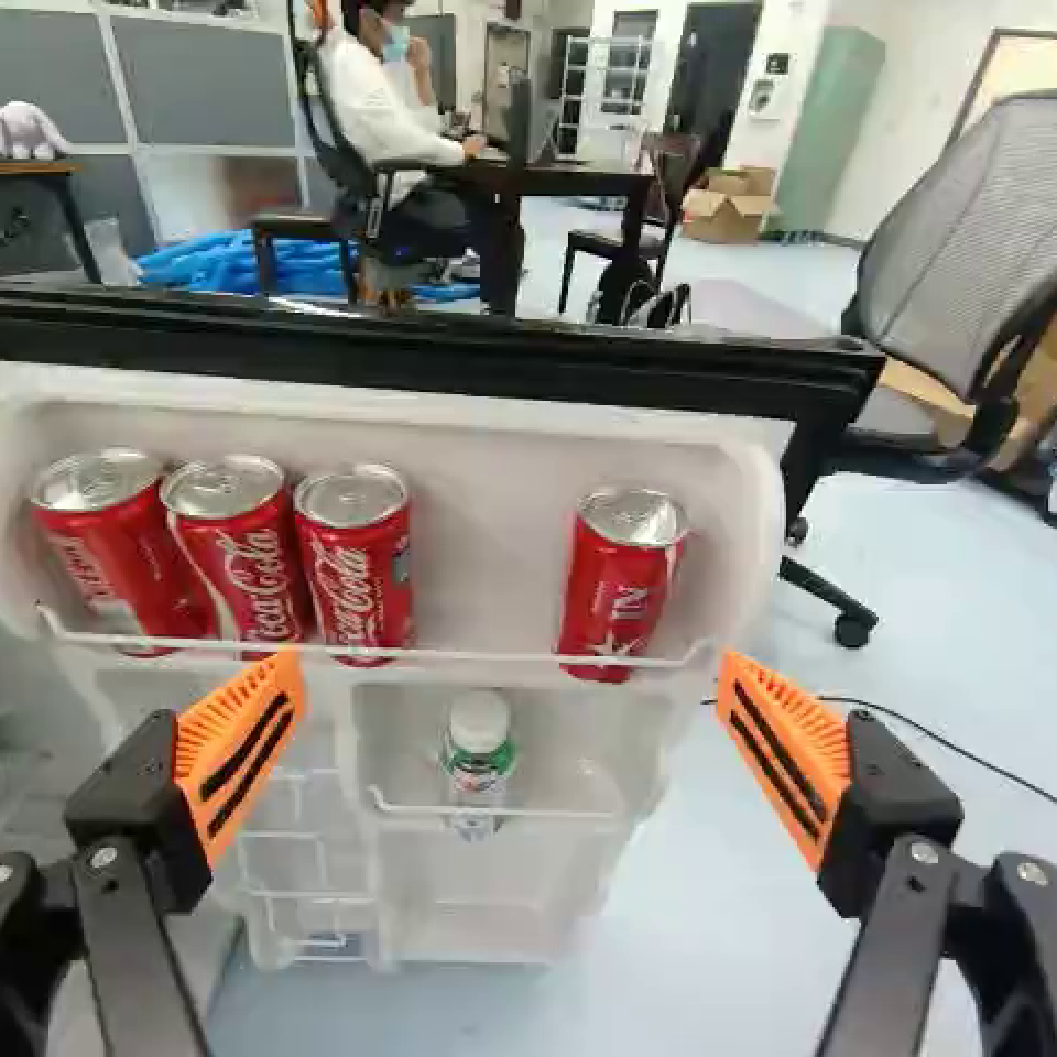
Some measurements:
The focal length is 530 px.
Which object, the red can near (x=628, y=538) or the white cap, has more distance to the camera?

The white cap.

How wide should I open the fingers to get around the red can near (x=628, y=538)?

1.9 inches.

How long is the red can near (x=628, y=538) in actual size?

3.5 inches.

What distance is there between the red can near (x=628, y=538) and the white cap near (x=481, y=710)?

6.9 inches.

